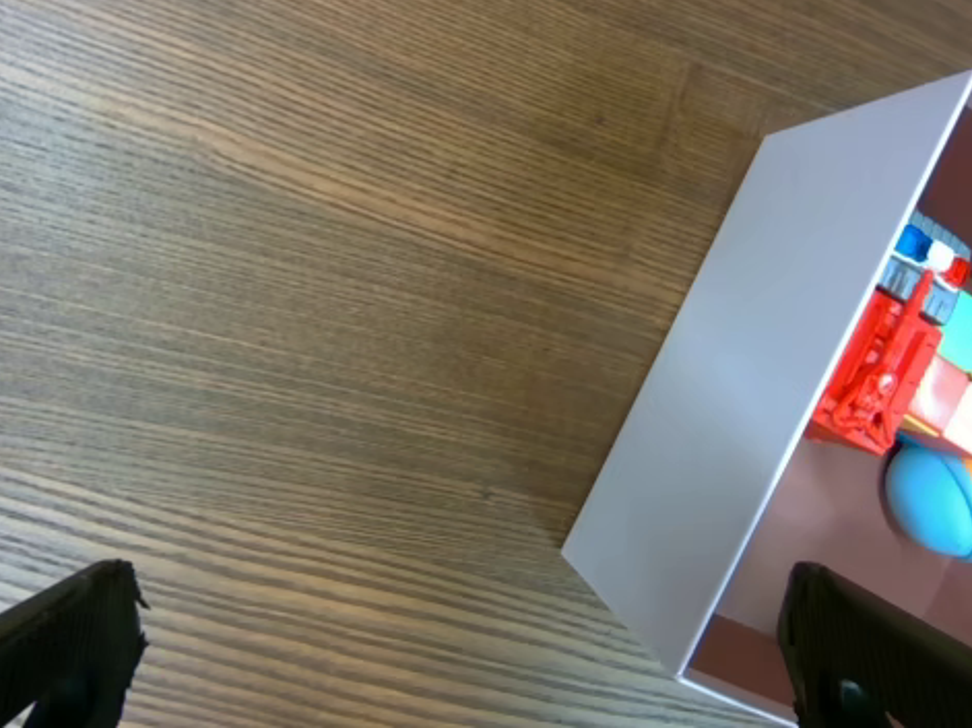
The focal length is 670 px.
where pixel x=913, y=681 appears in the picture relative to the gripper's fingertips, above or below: below
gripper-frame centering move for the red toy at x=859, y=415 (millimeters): 126 right, 36 down
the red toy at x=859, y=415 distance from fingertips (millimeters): 171
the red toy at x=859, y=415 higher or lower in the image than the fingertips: higher
